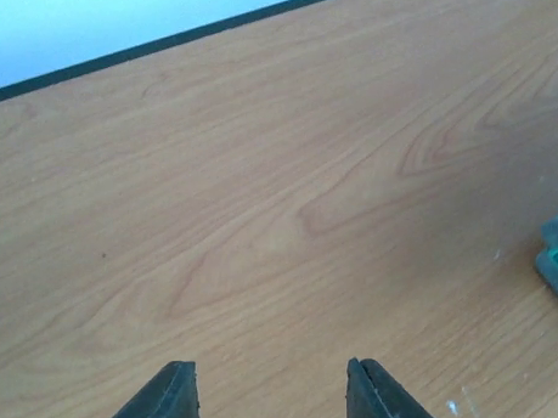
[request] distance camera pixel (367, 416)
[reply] 78 mm
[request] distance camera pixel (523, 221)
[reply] 355 mm
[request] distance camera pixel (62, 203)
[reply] 307 mm
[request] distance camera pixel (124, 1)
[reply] 380 mm
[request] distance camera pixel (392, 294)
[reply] 306 mm
